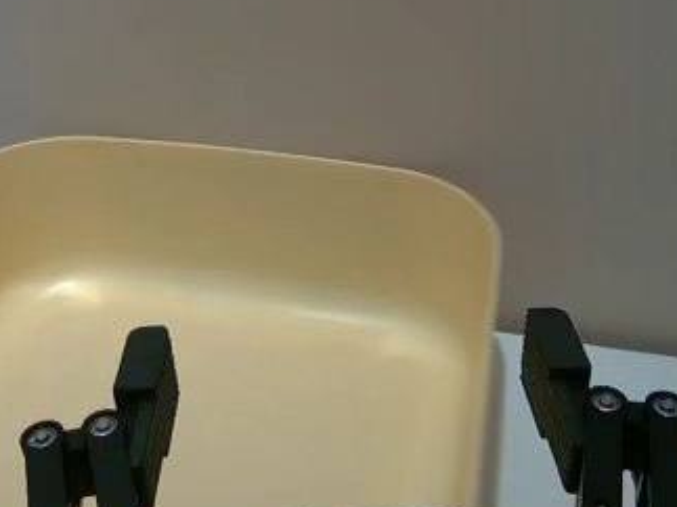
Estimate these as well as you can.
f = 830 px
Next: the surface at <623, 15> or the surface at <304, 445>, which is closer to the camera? The surface at <623, 15>.
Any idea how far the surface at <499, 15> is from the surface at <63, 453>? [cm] 22.3 centimeters.
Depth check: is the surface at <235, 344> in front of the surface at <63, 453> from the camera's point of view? No.
